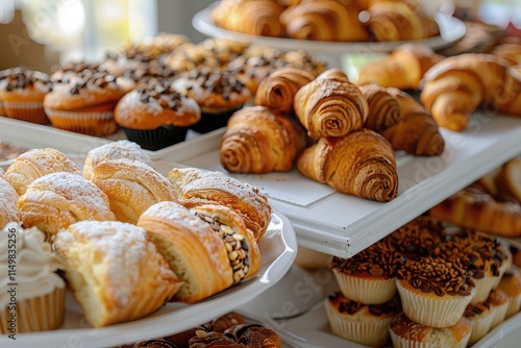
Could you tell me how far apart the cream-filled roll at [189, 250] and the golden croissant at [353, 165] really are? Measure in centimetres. roughly 27.5cm
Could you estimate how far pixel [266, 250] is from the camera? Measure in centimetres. roughly 83.3cm
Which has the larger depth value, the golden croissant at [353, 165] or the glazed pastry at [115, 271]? the golden croissant
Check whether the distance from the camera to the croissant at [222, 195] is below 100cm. yes
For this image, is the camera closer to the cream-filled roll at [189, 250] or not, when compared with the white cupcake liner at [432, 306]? yes
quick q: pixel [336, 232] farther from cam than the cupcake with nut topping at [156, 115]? no
